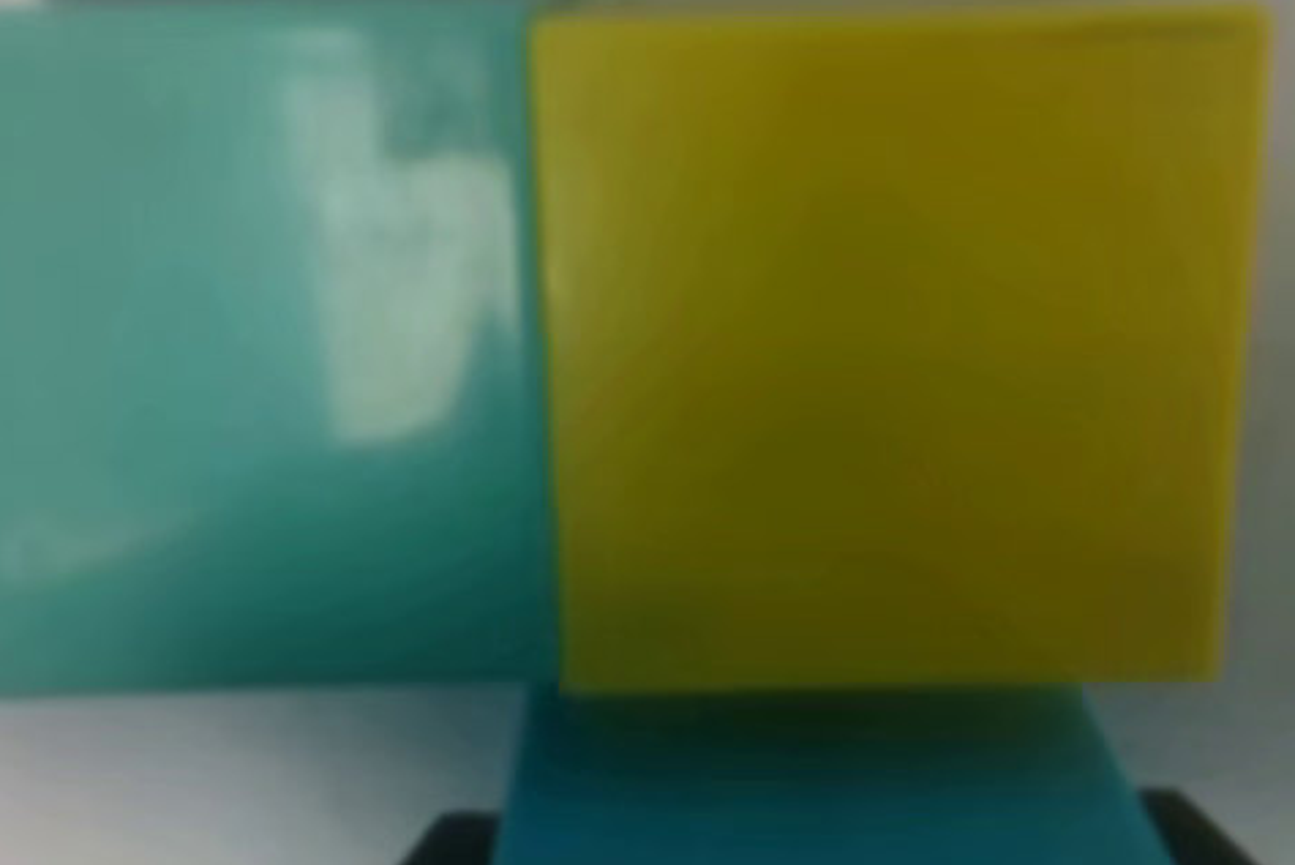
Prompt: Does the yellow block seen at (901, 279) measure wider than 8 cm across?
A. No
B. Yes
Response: A

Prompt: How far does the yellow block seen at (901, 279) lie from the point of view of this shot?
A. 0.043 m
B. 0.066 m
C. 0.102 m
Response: C

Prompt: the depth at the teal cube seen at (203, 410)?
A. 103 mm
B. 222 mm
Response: A

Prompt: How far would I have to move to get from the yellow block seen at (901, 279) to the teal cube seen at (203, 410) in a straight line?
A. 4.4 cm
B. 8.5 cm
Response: A

